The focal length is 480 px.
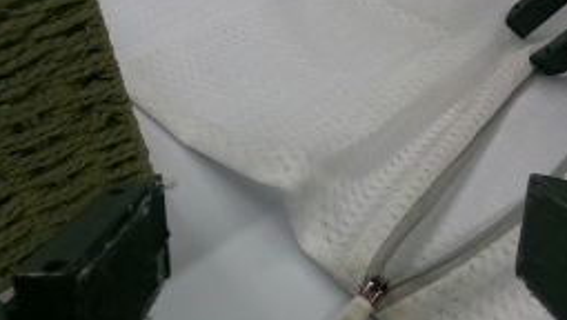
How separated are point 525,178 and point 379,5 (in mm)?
180

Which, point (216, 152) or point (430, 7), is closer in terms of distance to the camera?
point (216, 152)

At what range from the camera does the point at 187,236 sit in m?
0.21

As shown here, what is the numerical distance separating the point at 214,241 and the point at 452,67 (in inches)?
7.58

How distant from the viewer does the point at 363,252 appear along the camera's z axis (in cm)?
20.4

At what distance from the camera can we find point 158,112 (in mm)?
262

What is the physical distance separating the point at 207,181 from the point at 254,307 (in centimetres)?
6.9

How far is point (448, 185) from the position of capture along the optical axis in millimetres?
233

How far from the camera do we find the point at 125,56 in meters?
0.30

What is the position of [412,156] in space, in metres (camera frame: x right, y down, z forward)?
(0.067, -0.002, 0.247)

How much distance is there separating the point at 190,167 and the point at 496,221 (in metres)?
0.15

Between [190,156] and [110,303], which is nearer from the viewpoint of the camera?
[110,303]

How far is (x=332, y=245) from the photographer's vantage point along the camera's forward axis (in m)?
0.21

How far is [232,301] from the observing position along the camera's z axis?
189mm

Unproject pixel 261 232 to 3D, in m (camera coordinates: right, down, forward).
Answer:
(-0.009, 0.032, 0.211)

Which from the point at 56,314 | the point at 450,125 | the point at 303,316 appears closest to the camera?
the point at 56,314

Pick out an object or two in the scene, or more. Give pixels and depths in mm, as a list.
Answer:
- grey zipper (456,178): 236 mm

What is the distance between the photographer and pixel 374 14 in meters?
0.35
